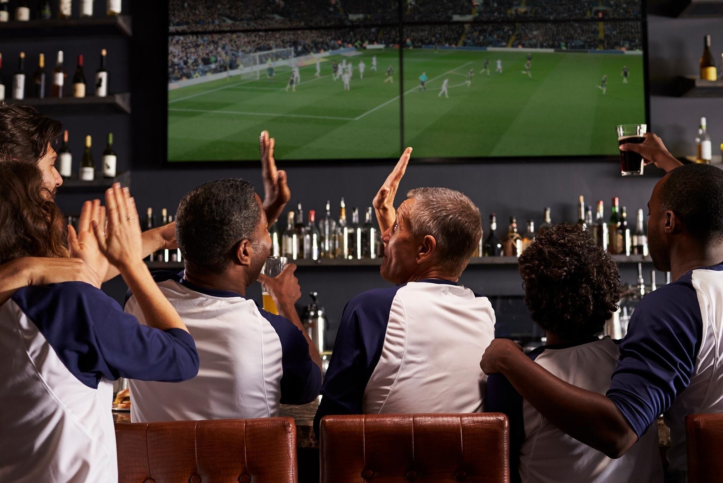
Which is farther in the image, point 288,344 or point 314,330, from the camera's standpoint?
point 314,330

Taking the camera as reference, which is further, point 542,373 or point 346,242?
point 346,242

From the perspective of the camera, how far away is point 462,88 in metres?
4.21

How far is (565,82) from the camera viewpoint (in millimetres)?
4155

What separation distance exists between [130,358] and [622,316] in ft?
10.5

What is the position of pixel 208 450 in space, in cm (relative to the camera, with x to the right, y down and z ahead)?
(-27, 36, 128)

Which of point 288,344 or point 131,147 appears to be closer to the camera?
point 288,344

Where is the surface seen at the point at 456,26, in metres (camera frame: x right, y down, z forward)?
(0.54, -1.23, 4.22)

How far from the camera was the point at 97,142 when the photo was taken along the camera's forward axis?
440 cm

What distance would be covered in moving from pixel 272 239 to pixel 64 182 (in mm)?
1197

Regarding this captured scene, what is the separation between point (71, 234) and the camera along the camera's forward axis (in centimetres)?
123

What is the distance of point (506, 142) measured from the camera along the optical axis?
13.7 feet

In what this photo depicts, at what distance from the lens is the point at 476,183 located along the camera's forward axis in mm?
4248

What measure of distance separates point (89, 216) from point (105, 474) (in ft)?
1.35

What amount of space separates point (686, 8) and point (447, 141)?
1476 mm

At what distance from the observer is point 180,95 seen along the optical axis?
14.2 feet

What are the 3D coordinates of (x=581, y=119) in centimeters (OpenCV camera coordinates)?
(124, -69, 415)

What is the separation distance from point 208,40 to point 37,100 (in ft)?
3.36

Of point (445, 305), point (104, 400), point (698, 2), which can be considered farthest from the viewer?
point (698, 2)

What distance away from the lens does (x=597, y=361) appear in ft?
4.64

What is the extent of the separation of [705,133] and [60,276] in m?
3.88

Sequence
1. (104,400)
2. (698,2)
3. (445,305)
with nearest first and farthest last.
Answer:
(104,400)
(445,305)
(698,2)

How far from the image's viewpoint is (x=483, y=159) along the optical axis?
13.7 feet
